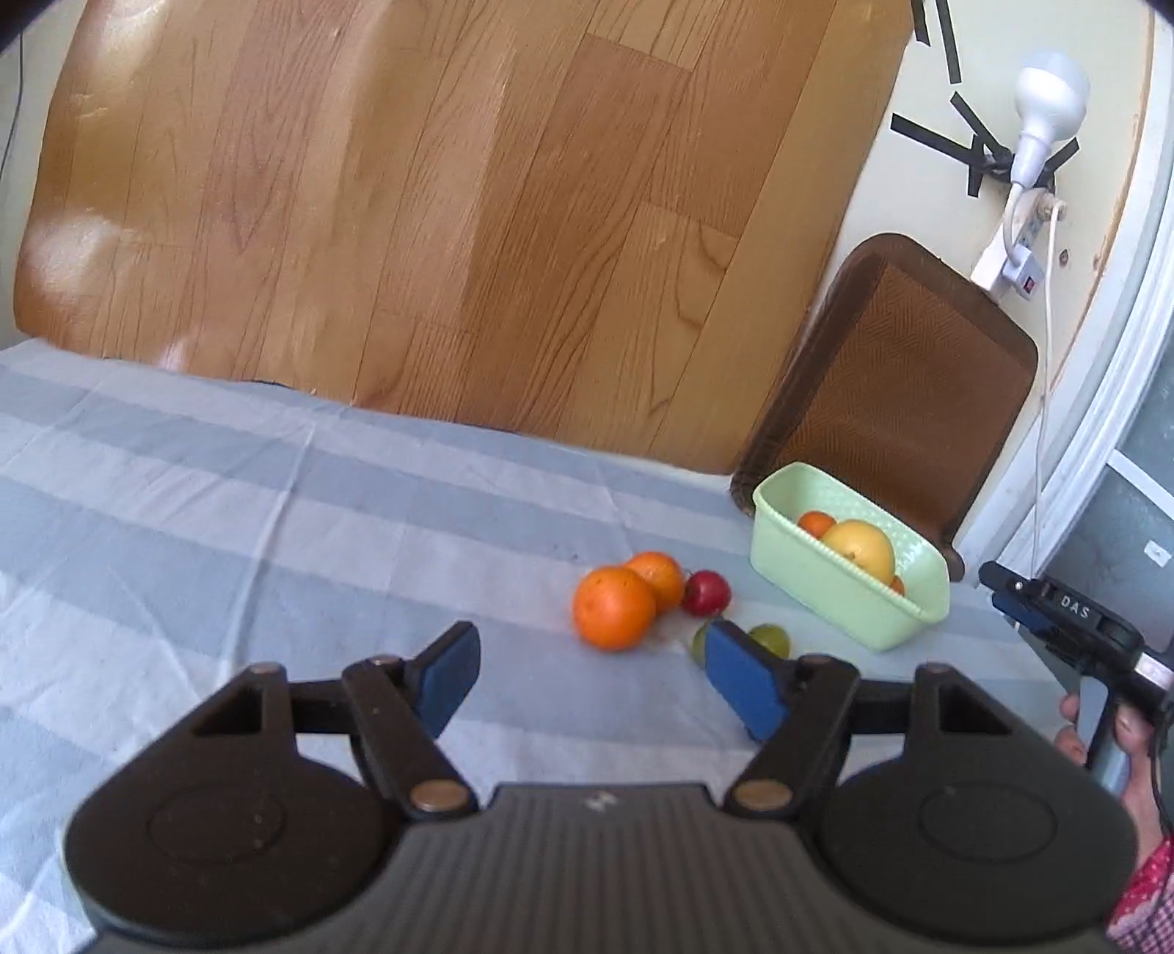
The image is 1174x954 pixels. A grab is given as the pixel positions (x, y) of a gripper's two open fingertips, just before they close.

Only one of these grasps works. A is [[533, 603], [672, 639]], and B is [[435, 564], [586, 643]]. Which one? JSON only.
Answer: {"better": "A", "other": "finger_hits_object"}

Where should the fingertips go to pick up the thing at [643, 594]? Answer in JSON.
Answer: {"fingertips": [[545, 628], [659, 627]]}

